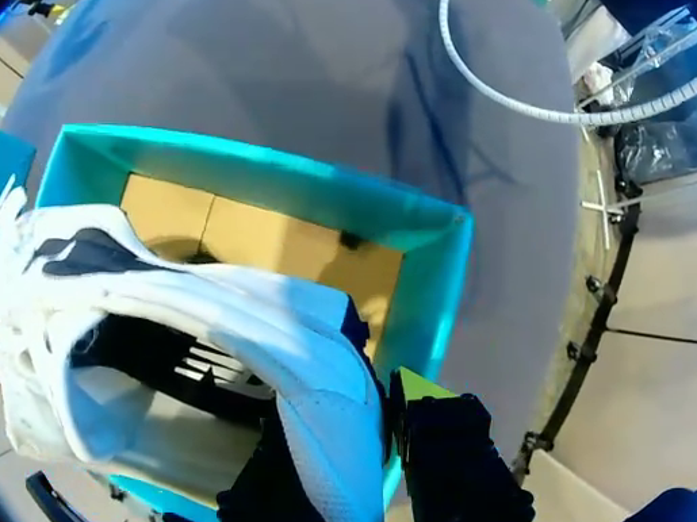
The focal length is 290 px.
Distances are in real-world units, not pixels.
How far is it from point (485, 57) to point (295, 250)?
39.2 cm

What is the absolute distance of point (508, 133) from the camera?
30.6cm

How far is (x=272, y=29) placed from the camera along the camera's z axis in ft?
0.997

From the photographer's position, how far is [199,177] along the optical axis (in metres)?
0.226

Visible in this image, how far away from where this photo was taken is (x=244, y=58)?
0.299m

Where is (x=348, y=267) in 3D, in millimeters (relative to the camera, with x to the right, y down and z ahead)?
(0, 6, 284)

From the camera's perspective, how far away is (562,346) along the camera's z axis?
42.83 inches

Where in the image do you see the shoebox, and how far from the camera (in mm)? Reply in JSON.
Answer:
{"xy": [426, 233], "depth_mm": 194}

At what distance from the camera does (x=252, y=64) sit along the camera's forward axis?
0.299m

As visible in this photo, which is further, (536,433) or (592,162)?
(592,162)

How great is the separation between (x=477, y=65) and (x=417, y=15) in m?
0.130

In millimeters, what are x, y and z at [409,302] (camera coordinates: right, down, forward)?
(47, 32, 218)

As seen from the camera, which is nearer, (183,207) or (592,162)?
(183,207)

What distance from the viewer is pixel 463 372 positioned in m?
0.287

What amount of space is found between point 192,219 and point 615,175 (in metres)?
2.129

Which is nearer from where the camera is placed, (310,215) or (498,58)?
(310,215)

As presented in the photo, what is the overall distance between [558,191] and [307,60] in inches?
14.88

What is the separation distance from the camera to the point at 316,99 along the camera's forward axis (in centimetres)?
29.8
